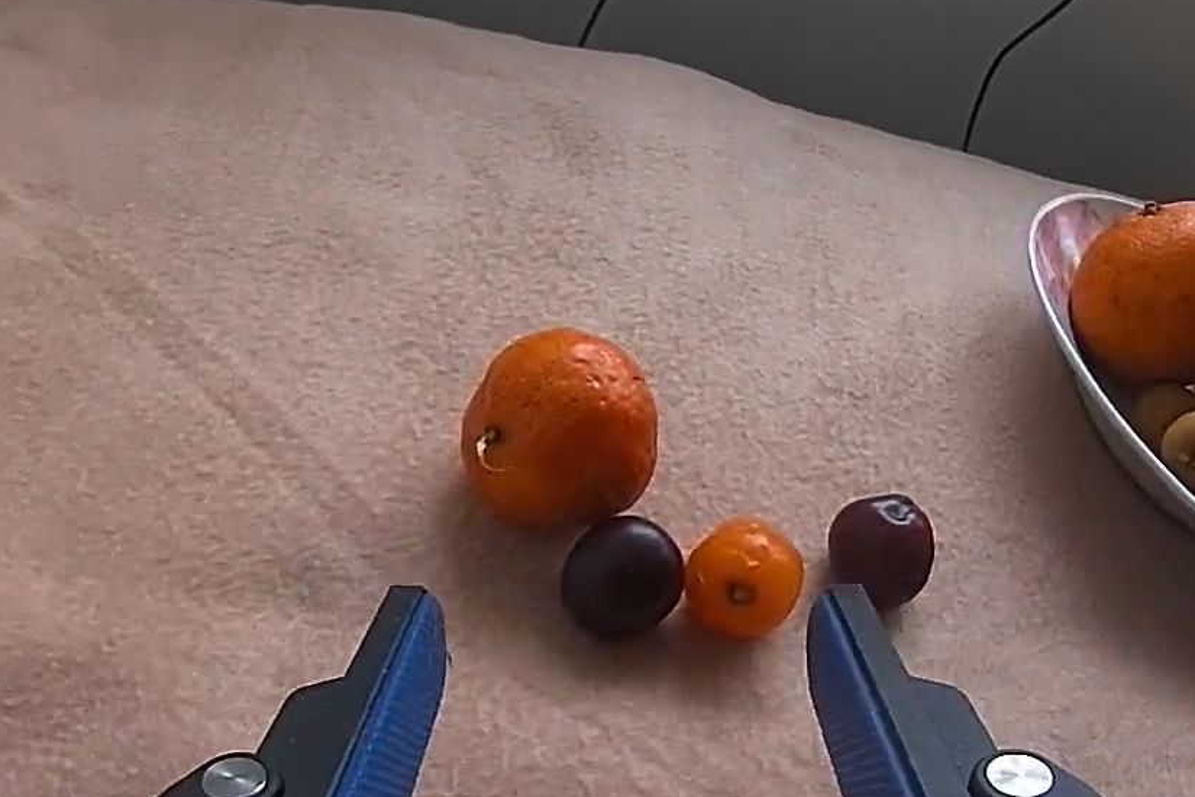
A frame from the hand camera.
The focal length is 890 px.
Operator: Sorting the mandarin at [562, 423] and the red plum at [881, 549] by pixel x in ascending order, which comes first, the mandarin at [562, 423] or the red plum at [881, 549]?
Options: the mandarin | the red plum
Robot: the mandarin
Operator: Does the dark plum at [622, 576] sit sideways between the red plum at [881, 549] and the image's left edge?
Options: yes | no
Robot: yes
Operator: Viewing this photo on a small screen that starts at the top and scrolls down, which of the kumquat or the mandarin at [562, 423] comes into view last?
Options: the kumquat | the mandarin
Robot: the kumquat
